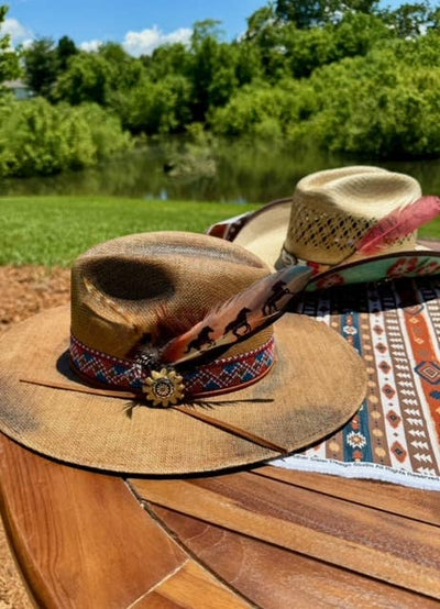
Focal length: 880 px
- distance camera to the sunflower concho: 78.5 cm
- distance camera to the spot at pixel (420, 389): 88.4 cm
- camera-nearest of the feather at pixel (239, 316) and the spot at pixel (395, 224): the feather at pixel (239, 316)
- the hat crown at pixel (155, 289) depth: 79.9 cm
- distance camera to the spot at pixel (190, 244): 83.3 cm
